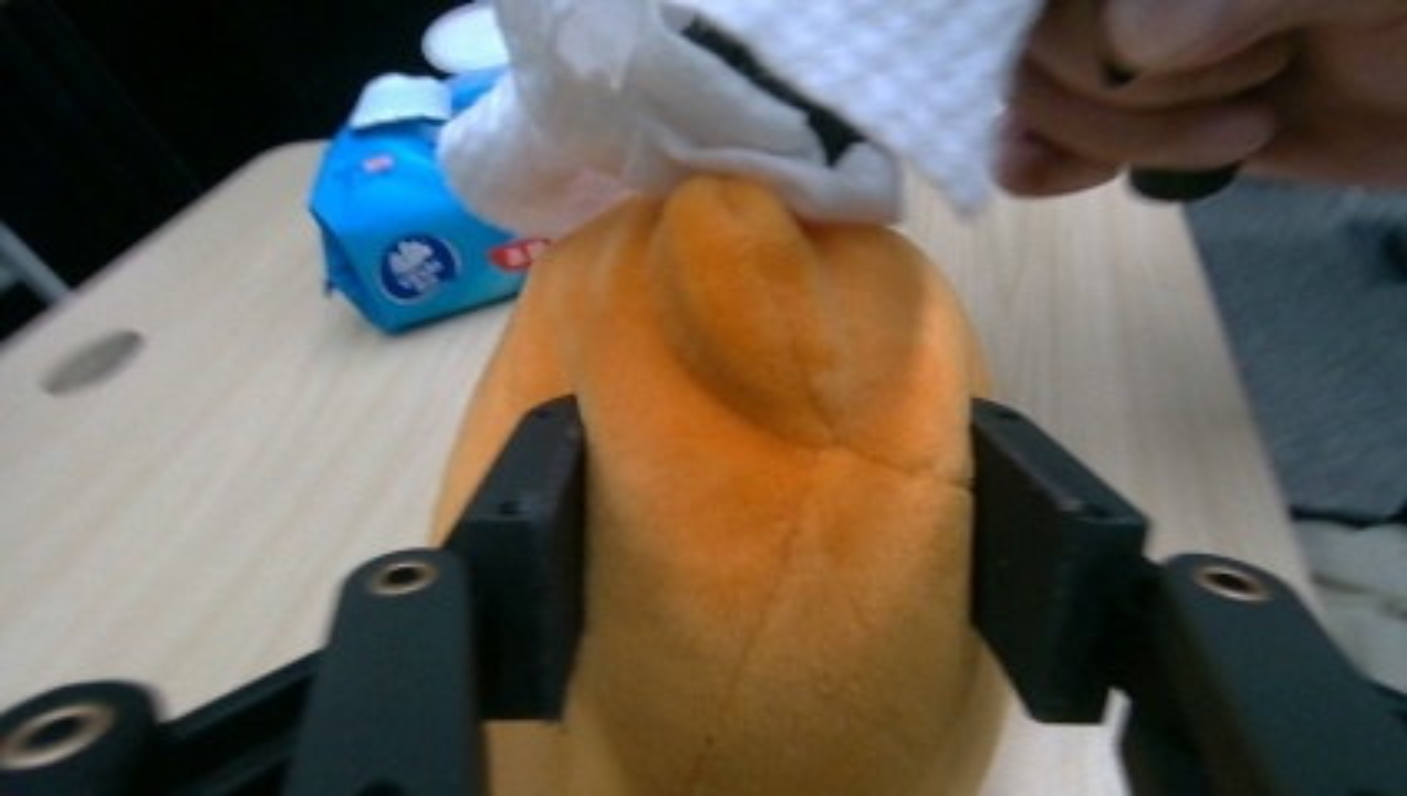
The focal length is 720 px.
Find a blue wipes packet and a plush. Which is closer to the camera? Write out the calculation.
Blue wipes packet: at (423, 260), depth ≈ 31.0 cm
Plush: at (754, 339), depth ≈ 7.9 cm
Depths: 7.9 < 31.0
Closer: plush
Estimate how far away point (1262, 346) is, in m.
1.045
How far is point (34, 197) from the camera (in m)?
1.476
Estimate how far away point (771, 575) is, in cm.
7.7
